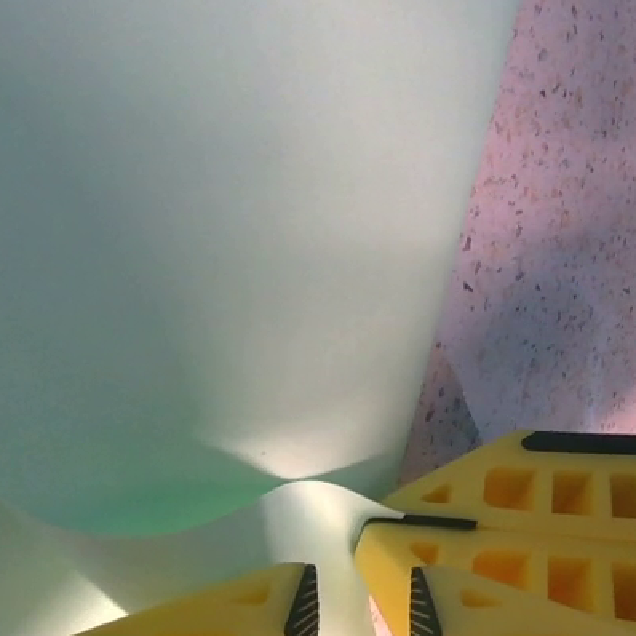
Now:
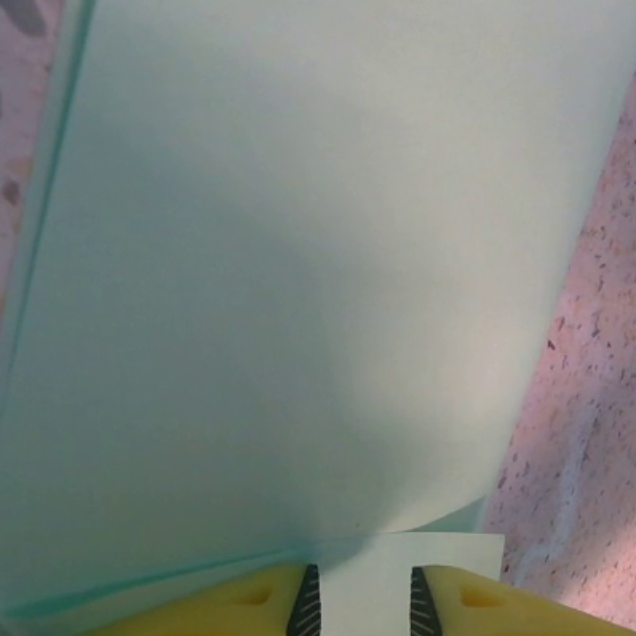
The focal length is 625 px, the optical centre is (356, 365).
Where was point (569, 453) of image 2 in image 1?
[503, 392]
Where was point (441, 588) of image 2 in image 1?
on the gripper
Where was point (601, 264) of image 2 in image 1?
[515, 212]
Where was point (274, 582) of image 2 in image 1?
on the gripper
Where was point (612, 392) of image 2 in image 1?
[547, 335]
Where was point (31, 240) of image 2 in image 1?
out of view
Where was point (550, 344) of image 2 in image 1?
[465, 288]
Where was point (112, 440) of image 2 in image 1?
[23, 364]
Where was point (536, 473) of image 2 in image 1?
[466, 410]
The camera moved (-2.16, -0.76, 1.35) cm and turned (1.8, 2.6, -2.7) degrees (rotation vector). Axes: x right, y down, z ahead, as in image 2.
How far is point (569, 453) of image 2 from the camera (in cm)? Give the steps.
In image 1: (503, 392)
Lens distortion: small
Corrected for the turn = (503, 392) rotated by (-1.8, -2.6, 2.7) degrees = (472, 418)
Parallax in x = 472 - 569 = -97 px
Pixels from centre = 472 - 356 = 116 px
Depth = (focal length · move right - pixels from centre · move ahead) / parallax = (625 · (-2.16) - 116 · 1.35) / (-97) = (-1350 - 156.6) / (-97) = -1506.6 / (-97) = 15.5 cm
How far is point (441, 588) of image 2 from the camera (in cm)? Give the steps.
In image 1: it moves with the camera, so can't triangulate
Estimated depth ≈ 7.8 cm
